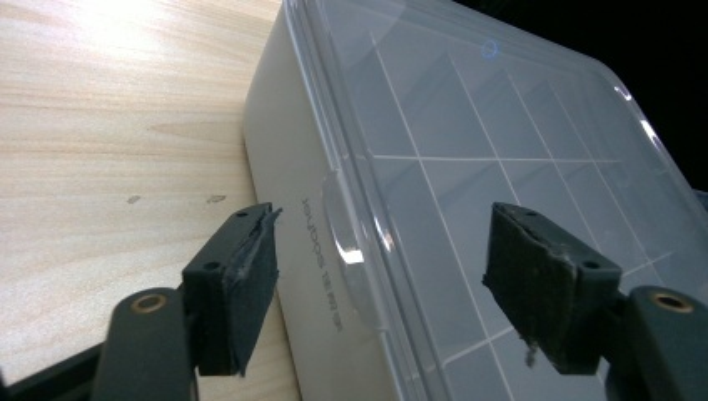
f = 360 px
- Determine whether the point at (15, 154) is positioned at a distance of less than 70 millimeters from the camera.
- no
- please estimate depth for the point at (678, 213)
- 274 millimeters
- What is the distance between the camera and the point at (690, 213)?
- 273 millimeters
- how far the point at (600, 97) from the point at (122, 196)
- 338 millimeters
- the depth at the point at (144, 218)?
- 148 millimeters
- How do the point at (361, 340) and the point at (122, 196) compare, which is closer to the camera?
- the point at (361, 340)
- Estimate how far from the lens the point at (600, 97) is.
- 292 millimeters
- How far is the point at (15, 154) to the point at (361, 340)?
- 145 millimeters
